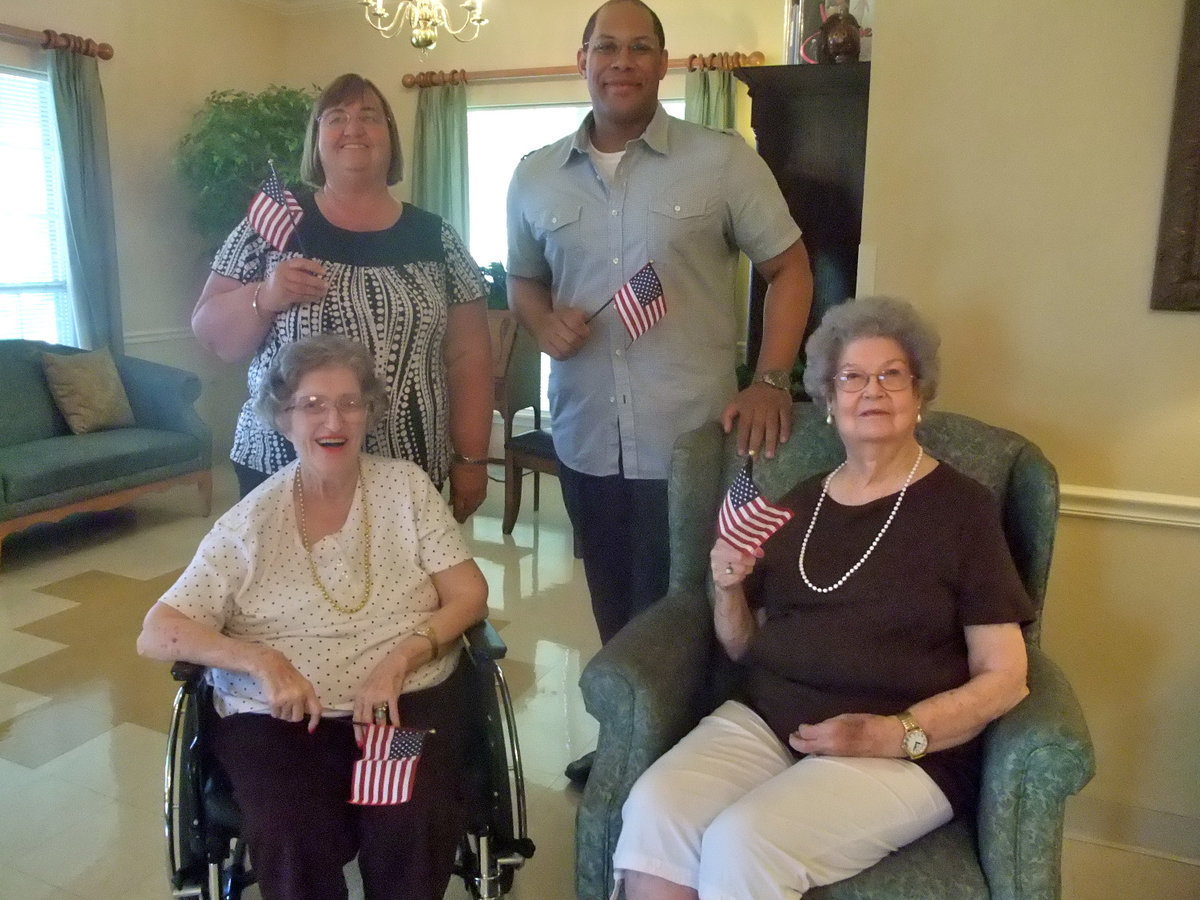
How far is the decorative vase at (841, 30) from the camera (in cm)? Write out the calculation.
Endpoints: (845, 2), (845, 63)
Real size ~ 16.0 cm
Apparent size = 63 - 2 = 61 px
Focal length ~ 970 px
Distance = focal length * real size / apparent size = 970 * 16.0 / 61 = 254.4 cm
